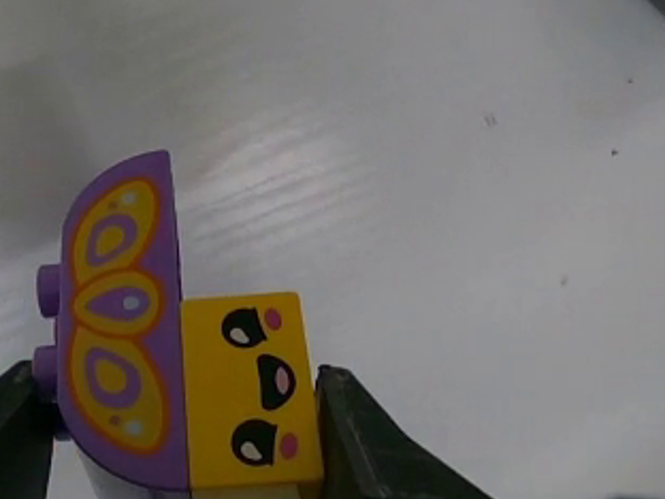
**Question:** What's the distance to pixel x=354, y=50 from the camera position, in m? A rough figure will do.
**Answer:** 0.20m.

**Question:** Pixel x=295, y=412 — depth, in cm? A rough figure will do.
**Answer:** 12cm.

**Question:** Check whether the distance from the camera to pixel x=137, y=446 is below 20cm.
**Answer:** Yes.

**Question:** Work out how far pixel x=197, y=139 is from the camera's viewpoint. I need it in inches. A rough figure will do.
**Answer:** 7in.

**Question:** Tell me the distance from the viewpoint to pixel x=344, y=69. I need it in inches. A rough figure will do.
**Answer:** 8in.

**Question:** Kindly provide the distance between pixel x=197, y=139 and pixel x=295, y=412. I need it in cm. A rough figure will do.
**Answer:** 8cm.

